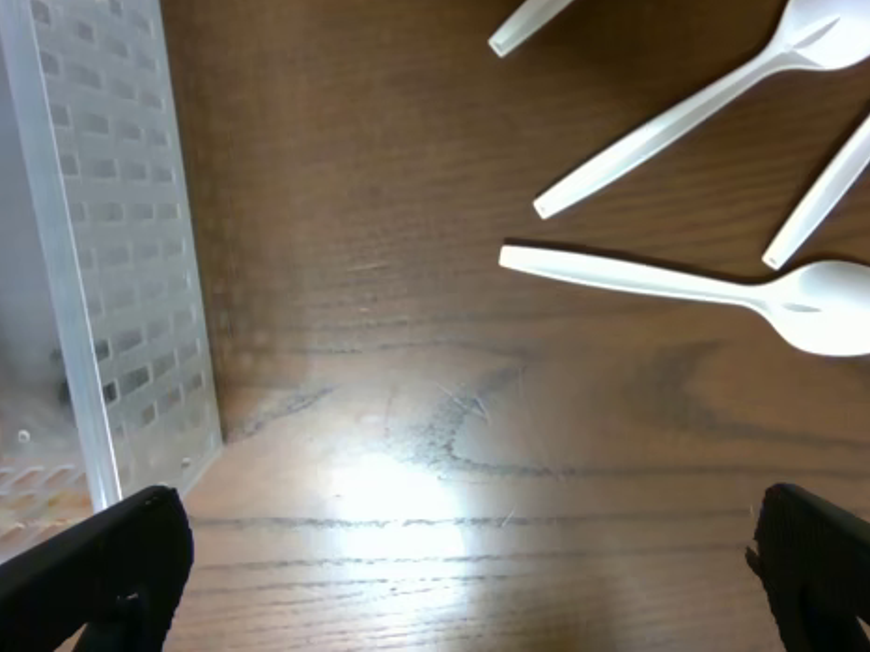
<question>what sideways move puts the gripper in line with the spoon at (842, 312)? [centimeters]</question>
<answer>right by 14.9 cm</answer>
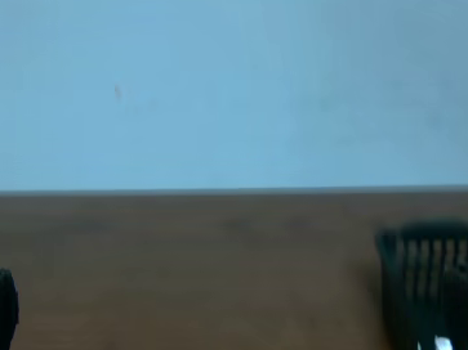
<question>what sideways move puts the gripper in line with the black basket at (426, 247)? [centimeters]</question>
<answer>right by 17.9 cm</answer>
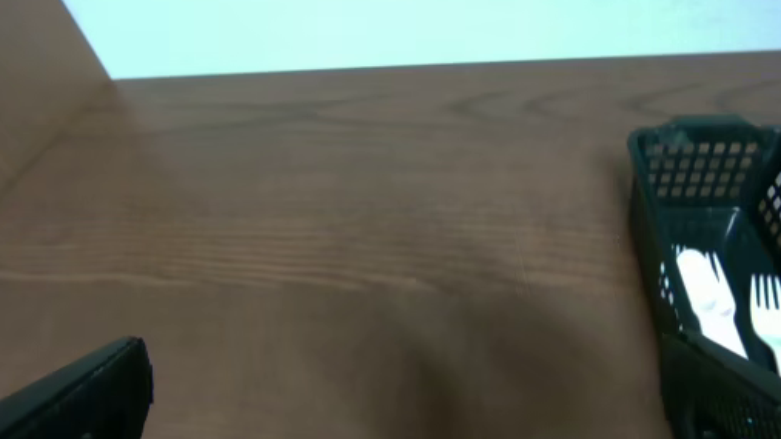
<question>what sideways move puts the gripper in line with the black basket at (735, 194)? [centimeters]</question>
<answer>right by 27.2 cm</answer>
